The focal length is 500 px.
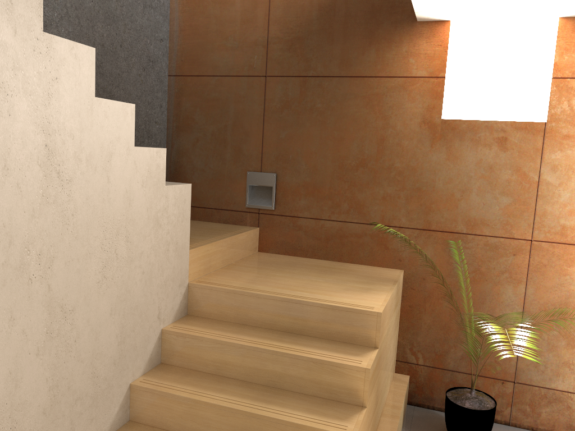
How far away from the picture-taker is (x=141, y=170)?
7.26 ft

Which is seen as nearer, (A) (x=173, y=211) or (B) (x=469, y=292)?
(A) (x=173, y=211)

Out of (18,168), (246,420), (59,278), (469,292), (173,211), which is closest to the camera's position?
(18,168)

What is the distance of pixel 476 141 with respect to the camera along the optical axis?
3.10 m

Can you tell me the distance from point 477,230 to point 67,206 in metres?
2.41

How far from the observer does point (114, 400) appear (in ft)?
7.17

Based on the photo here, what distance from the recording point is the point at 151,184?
2303mm

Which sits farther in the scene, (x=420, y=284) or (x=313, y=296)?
(x=420, y=284)

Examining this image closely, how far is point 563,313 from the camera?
119 inches

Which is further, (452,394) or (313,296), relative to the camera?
(452,394)

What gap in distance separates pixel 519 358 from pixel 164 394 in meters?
2.21

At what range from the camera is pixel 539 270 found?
3053 mm

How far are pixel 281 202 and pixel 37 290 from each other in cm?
204

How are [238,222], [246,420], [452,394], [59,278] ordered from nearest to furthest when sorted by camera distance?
[59,278]
[246,420]
[452,394]
[238,222]

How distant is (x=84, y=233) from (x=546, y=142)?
8.54 feet

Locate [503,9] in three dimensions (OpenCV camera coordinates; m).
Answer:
(1.22, -1.16, 2.81)

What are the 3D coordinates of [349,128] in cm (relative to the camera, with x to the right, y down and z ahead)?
(42, -58, 334)

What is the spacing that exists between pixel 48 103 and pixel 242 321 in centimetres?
145

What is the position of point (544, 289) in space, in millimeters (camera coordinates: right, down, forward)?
(1576, 456, 3054)

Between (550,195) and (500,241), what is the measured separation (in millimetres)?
398

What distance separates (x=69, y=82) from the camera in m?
1.76

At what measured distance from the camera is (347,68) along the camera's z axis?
3.31 metres

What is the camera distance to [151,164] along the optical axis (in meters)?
2.29
